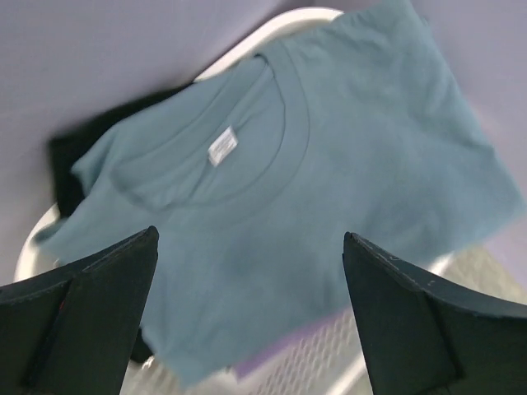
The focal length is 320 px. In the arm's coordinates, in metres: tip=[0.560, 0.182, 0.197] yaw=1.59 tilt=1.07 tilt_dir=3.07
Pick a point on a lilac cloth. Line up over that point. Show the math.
Lilac cloth: at (248, 366)
Spot straight below the gripper: (232, 247)
Error right in the picture ~ 0.017 m
Error up in the picture ~ -0.100 m
Picture right, in the arm's axes = (cos(yaw), sin(yaw)) = (cos(1.59), sin(1.59)) = (-0.019, 1.000)
Picture up, in the arm's axes = (-sin(yaw), cos(yaw)) = (-1.000, -0.019)
Move = error right * picture right + error up * picture up = 0.017 * (-0.019, 1.000) + (-0.100) * (-1.000, -0.019) = (0.100, 0.019) m
New position = tip + move = (0.560, 0.182) + (0.100, 0.019) = (0.660, 0.201) m
Distance to move = sqrt(0.100**2 + 0.019**2) = 0.102 m
Lined up already (within 0.02 m)? 0.102 >= 0.02, so no
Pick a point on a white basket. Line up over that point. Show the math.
White basket: at (324, 364)
Spot straight below the gripper: (232, 247)
Error right in the picture ~ 0.075 m
Error up in the picture ~ -0.092 m
Picture right, in the arm's axes = (cos(yaw), sin(yaw)) = (cos(1.59), sin(1.59)) = (-0.019, 1.000)
Picture up, in the arm's axes = (-sin(yaw), cos(yaw)) = (-1.000, -0.019)
Move = error right * picture right + error up * picture up = 0.075 * (-0.019, 1.000) + (-0.092) * (-1.000, -0.019) = (0.091, 0.077) m
New position = tip + move = (0.560, 0.182) + (0.091, 0.077) = (0.651, 0.259) m
Distance to move = sqrt(0.091**2 + 0.077**2) = 0.119 m
Lined up already (within 0.02 m)? 0.119 >= 0.02, so no
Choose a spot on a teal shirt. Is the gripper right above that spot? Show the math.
Teal shirt: at (361, 140)
Spot straight below the gripper: (232, 247)
Error right in the picture ~ 0.112 m
Error up in the picture ~ 0.096 m
Picture right, in the arm's axes = (cos(yaw), sin(yaw)) = (cos(1.59), sin(1.59)) = (-0.019, 1.000)
Picture up, in the arm's axes = (-sin(yaw), cos(yaw)) = (-1.000, -0.019)
Move = error right * picture right + error up * picture up = 0.112 * (-0.019, 1.000) + 0.096 * (-1.000, -0.019) = (-0.098, 0.110) m
New position = tip + move = (0.560, 0.182) + (-0.098, 0.110) = (0.462, 0.292) m
Distance to move = sqrt((-0.098)**2 + 0.110**2) = 0.147 m
Lined up (within 0.02 m)? 0.147 >= 0.02, so no
